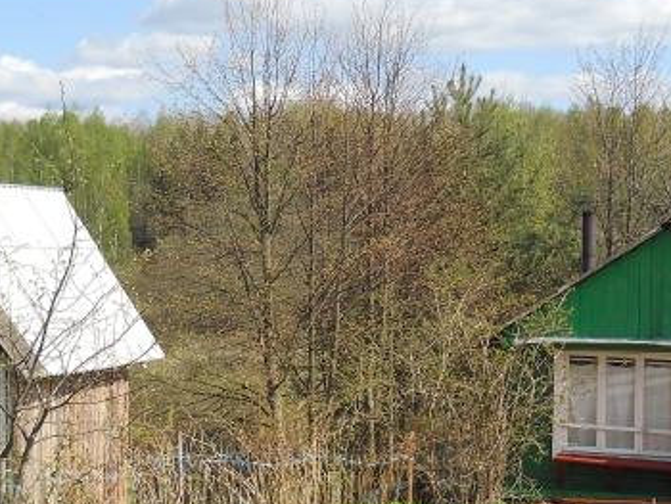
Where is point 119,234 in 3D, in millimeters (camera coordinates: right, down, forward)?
(-2921, -231, 21229)

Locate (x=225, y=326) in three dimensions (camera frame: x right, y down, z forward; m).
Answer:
(-1.68, 1.14, 23.87)

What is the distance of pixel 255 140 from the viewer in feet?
76.7

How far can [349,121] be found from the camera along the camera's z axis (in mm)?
25527

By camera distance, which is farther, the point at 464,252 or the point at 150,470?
the point at 464,252

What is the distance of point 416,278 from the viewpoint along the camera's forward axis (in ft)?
83.4

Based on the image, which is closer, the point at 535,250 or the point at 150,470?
the point at 150,470

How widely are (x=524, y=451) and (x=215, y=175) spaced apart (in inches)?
251

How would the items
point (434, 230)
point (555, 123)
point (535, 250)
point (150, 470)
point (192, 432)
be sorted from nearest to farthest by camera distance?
point (150, 470) → point (192, 432) → point (434, 230) → point (535, 250) → point (555, 123)

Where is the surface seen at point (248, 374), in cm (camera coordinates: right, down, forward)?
(-132, 186, 2367)

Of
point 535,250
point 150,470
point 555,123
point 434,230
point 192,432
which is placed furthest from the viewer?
point 555,123

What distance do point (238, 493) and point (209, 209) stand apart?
24.0 feet

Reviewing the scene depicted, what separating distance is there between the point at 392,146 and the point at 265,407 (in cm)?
515

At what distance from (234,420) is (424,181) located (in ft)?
18.0

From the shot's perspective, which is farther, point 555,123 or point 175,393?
point 555,123

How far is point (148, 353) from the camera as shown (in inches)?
756

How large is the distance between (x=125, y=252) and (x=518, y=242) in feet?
49.8

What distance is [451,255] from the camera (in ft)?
86.8

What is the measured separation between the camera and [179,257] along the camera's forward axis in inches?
944

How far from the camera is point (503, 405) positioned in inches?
789

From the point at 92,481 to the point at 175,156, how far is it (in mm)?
11412

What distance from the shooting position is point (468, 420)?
20398mm

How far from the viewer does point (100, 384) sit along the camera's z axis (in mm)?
18005
